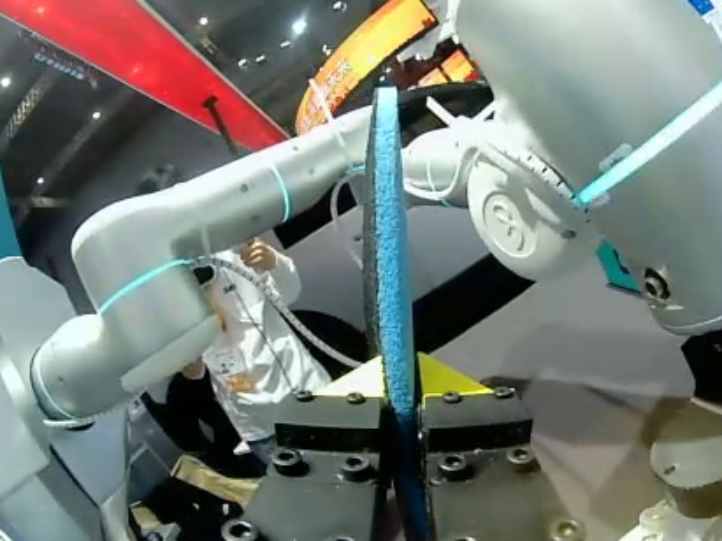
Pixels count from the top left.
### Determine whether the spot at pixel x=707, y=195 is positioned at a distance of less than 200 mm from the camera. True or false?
True

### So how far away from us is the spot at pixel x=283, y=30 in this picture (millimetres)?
The spot at pixel x=283, y=30 has a depth from the camera of 5459 mm.

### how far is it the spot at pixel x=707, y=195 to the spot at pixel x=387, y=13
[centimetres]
Straight-line distance, the spot at pixel x=707, y=195 to the spot at pixel x=387, y=13: 739.5 cm.

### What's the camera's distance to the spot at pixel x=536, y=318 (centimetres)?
The estimated depth of the spot at pixel x=536, y=318 from the camera is 77.3 cm.

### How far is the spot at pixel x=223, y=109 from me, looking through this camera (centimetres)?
The spot at pixel x=223, y=109 lies at roughly 632.6 cm from the camera.

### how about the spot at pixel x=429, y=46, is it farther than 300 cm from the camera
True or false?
True

